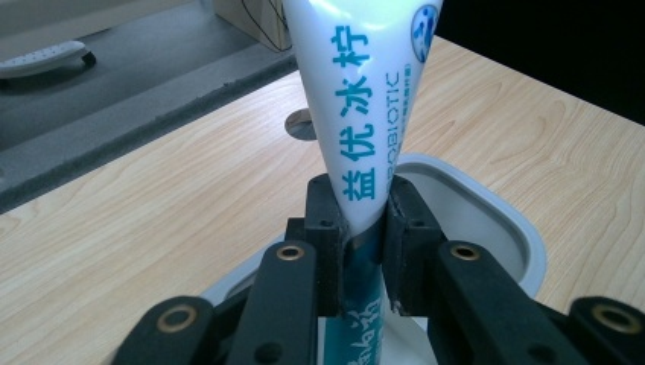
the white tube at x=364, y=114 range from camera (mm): 74
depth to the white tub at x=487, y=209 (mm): 140
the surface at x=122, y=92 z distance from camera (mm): 1348
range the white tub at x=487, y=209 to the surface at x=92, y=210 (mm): 293
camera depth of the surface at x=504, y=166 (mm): 300
